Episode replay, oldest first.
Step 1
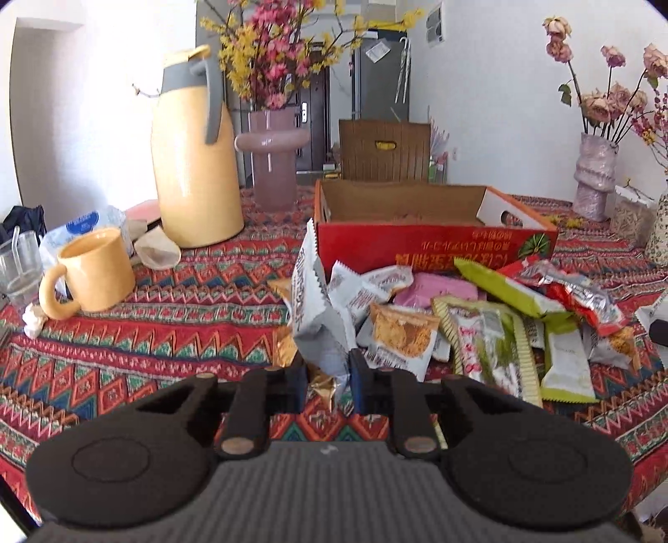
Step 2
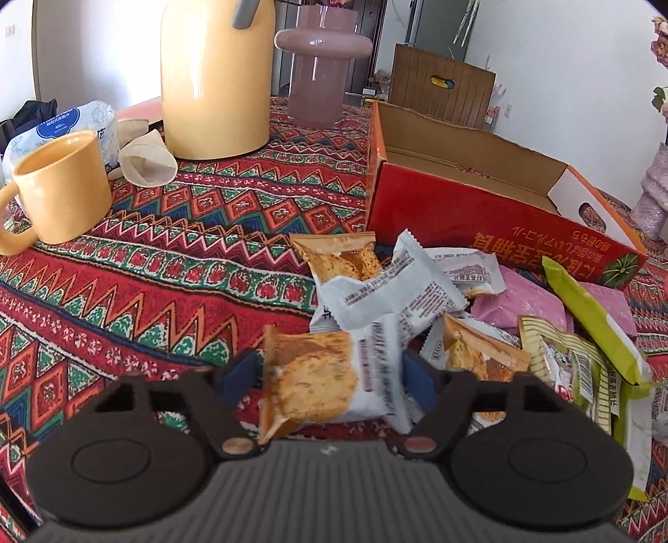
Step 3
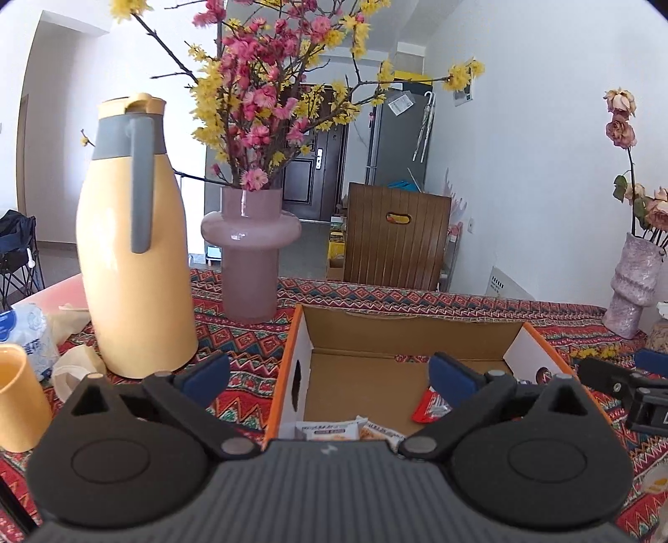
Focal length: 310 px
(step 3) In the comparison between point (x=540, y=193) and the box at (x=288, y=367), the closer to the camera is the box at (x=288, y=367).
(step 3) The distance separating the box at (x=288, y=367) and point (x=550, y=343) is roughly 19.6 inches.
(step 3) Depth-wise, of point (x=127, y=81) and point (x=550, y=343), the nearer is point (x=550, y=343).
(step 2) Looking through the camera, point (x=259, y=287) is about 8.0 inches away.
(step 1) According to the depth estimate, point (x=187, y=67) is 13.5 inches from the camera.
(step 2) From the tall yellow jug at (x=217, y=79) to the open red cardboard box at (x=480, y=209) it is 11.3 inches.
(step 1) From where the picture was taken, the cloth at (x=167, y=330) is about 11.2 inches away.
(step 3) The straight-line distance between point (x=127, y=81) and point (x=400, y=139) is 110.2 inches.
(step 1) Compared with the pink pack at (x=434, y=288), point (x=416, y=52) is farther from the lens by 79.4 inches.
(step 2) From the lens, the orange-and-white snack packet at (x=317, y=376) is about 5.1 inches away.
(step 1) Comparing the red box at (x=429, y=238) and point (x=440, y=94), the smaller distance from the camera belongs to the red box at (x=429, y=238).
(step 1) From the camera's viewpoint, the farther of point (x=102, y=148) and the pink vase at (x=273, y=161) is point (x=102, y=148).
